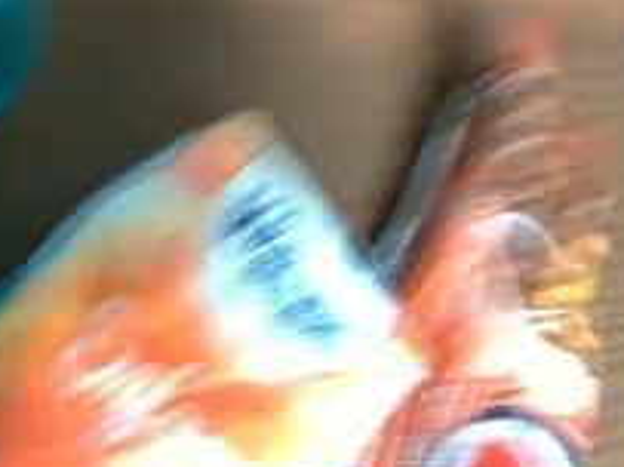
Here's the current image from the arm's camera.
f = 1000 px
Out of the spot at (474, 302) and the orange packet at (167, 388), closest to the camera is the orange packet at (167, 388).
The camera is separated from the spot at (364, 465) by 0.170 m.
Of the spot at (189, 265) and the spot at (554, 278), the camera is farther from the spot at (554, 278).
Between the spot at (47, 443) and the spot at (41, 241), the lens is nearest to the spot at (47, 443).
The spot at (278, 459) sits 0.146 m from the camera.
